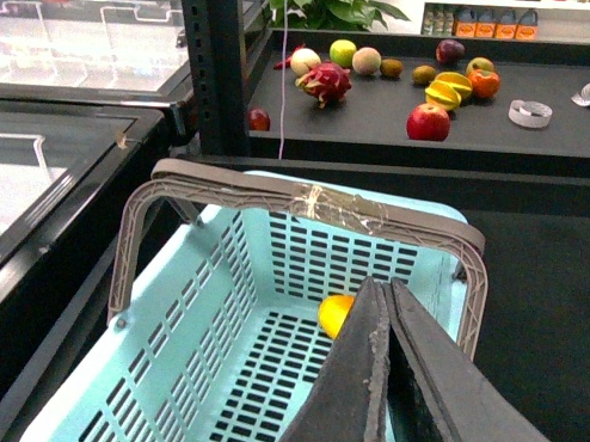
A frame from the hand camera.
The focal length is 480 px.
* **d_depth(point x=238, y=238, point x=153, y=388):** 0.140 m
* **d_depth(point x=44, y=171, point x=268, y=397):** 0.278 m
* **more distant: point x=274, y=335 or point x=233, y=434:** Point x=274, y=335
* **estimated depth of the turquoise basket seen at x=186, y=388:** 0.506 m
